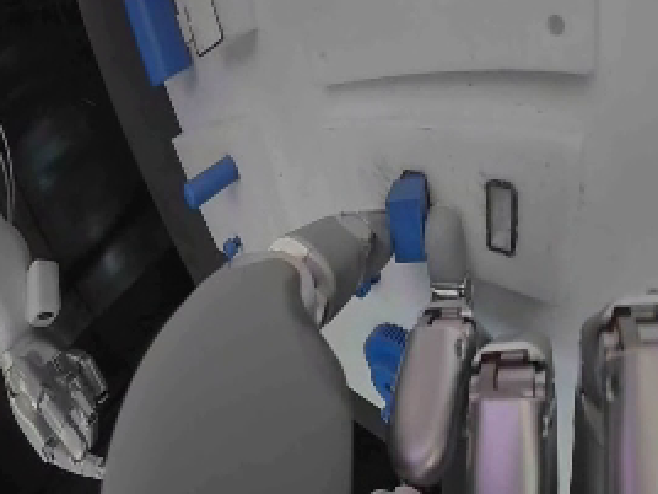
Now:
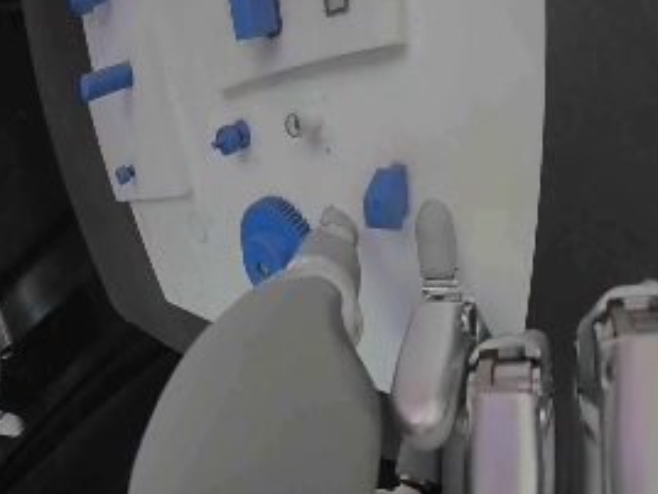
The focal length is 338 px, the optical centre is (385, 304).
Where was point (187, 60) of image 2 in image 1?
[304, 175]
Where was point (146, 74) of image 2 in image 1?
[252, 171]
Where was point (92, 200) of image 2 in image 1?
[179, 225]
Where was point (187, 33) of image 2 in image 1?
[303, 150]
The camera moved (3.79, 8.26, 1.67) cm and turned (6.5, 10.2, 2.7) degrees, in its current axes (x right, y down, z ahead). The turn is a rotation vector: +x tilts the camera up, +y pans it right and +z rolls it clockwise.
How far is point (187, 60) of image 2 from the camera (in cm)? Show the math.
Match in image 1: (304, 175)
Lens distortion: too large to triangulate
Depth ≈ 16.2 cm
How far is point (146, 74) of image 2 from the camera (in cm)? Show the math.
Match in image 1: (252, 171)
Lens distortion: too large to triangulate
Depth ≈ 17.3 cm
